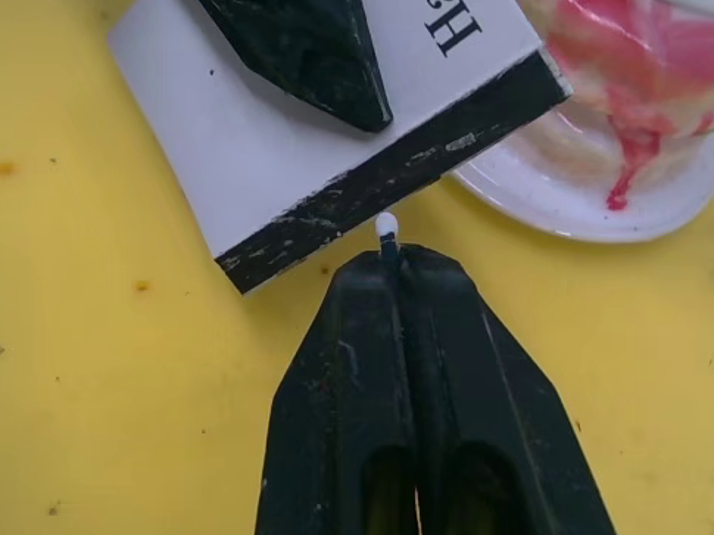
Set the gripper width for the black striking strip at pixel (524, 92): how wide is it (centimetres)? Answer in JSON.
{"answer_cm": 1.1}
